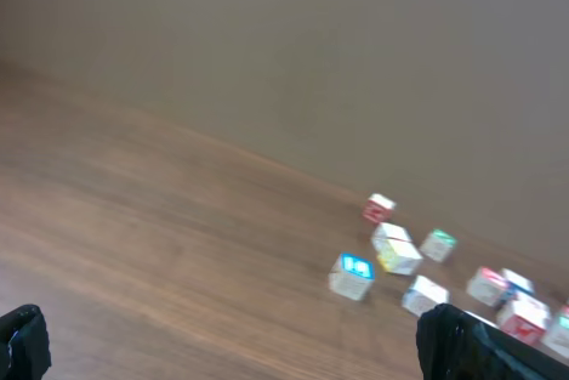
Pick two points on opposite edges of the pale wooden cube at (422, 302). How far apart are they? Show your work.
Real size ≈ 4.0 cm
Edge pixels: (415, 315), (435, 283)
Apparent size = sqrt((435 - 415)^2 + (315 - 283)^2) = 38 px
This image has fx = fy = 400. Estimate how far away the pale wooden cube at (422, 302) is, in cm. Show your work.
Depth = focal length * real size / apparent size = 400 * 4.0 / 38 = 42.1 cm
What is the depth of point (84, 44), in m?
0.60
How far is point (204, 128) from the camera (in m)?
0.63
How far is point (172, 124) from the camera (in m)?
0.63
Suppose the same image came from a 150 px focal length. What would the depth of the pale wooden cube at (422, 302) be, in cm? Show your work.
Depth = focal length * real size / apparent size = 150 * 4.0 / 38 = 15.8 cm
